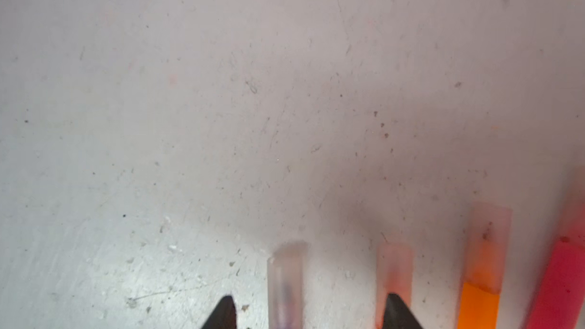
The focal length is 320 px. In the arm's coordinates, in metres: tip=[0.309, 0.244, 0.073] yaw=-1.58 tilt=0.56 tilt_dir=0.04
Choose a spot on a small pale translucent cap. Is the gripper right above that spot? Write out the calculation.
Small pale translucent cap: at (489, 227)
Where the gripper would land: (304, 253)
Error right in the image ≈ 0.084 m
Error up in the image ≈ 0.014 m
Image right, in the arm's axes = (cos(yaw), sin(yaw)) = (cos(-1.58), sin(-1.58)) = (-0.009, -1.000)
Image up, in the arm's axes = (-sin(yaw), cos(yaw)) = (1.000, -0.009)
Move = error right × image right + error up × image up = 0.084 × (-0.009, -1.000) + 0.014 × (1.000, -0.009) = (0.013, -0.084) m
Goal = tip + move = (0.309, 0.244) + (0.013, -0.084) = (0.322, 0.160) m
Distance to move = √(0.013² + (-0.084)²) = 0.085 m
Lined up (within 0.02 m)? 0.085 ≥ 0.02, so no
